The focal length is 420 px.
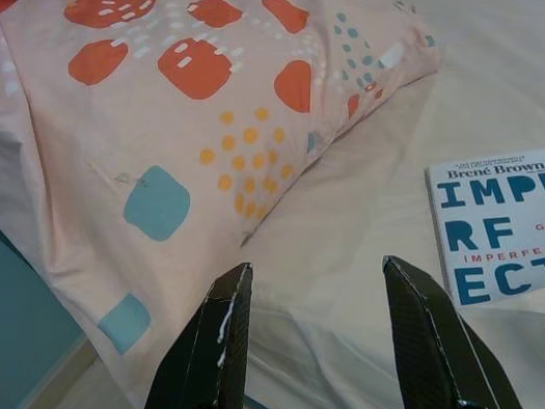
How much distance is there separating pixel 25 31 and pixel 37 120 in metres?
0.095

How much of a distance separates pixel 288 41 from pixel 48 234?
0.967 feet

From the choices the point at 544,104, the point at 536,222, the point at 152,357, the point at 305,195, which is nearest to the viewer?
the point at 152,357

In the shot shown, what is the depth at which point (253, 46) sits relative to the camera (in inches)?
16.84

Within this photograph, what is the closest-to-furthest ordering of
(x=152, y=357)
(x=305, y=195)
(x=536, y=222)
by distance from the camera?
(x=152, y=357), (x=536, y=222), (x=305, y=195)

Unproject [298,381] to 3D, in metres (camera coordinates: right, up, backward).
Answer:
(0.025, -0.171, -0.410)

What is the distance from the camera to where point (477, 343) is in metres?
0.077

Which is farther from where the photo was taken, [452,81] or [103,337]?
[452,81]

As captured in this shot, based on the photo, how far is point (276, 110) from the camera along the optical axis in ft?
1.328

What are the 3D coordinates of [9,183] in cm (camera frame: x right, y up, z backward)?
(-21.8, 1.8, -36.0)

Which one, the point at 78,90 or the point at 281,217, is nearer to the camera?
the point at 78,90

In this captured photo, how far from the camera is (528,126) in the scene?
54.3 cm

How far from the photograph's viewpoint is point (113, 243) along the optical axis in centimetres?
33.2

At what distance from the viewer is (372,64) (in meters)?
0.514

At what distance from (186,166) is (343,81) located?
0.220m

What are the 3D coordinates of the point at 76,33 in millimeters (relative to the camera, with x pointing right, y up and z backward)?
(-176, 153, -386)

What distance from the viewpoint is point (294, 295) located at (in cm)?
38.4

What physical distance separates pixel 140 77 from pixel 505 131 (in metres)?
0.446

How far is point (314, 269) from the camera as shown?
40.1cm

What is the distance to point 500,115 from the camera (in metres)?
0.561

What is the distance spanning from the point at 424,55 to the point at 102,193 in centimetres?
49.0

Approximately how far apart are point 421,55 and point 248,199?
39.3 cm

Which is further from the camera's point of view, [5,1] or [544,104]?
[544,104]
